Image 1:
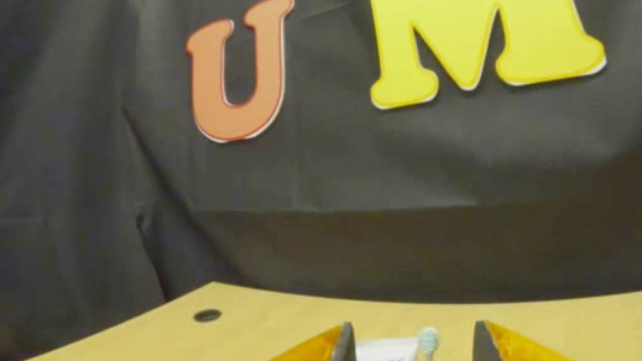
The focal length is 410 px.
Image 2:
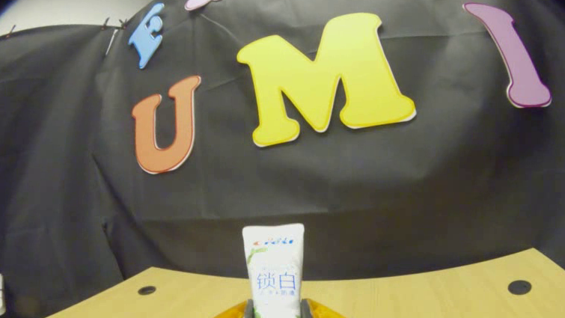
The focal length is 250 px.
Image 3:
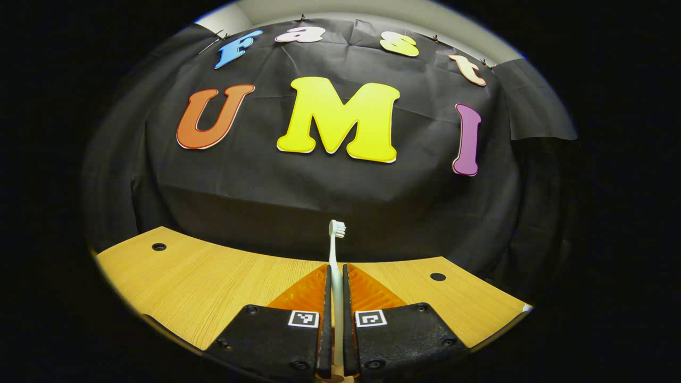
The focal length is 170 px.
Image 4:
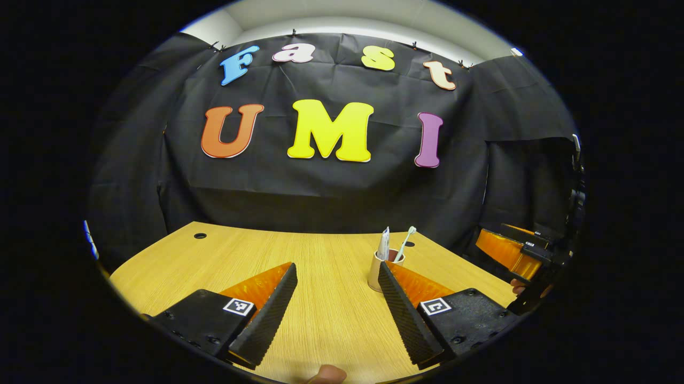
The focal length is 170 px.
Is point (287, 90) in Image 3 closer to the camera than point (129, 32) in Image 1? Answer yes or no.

yes

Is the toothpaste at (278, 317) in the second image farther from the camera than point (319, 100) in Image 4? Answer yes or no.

no

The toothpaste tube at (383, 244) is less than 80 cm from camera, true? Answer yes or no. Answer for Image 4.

yes

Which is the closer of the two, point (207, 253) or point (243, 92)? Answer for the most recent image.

point (207, 253)

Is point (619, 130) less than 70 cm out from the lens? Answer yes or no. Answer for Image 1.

yes

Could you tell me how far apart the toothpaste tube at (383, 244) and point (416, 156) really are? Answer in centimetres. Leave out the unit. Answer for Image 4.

44

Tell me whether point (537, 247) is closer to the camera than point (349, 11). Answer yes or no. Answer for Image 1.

yes

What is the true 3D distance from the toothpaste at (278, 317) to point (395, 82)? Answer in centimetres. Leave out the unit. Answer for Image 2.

47

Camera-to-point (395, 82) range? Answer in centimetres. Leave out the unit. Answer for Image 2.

41

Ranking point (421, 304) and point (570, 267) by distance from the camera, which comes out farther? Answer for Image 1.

point (421, 304)

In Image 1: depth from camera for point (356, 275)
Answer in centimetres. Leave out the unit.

64

